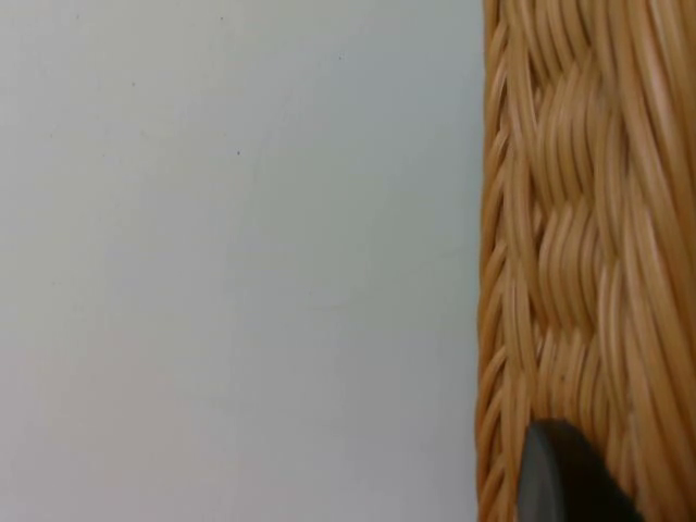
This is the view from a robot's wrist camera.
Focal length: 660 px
Along the viewing direction, how far away is the point at (21, 32) in centimeters? 23.2
How far is the point at (320, 238) from where the picture was taken in centimeters? 27.7
Let me know the depth of the point at (26, 331). (in centimeters) 22.4
Which would the camera see as farther away: the point at (122, 363) or the point at (533, 489)? point at (122, 363)
the depth at the point at (125, 271) in centimeters? 24.0
Can you measure the point at (533, 489) to the point at (21, 32) in centimeters? 22.3
Say the depth of the point at (76, 219). (in centimeters) 23.4
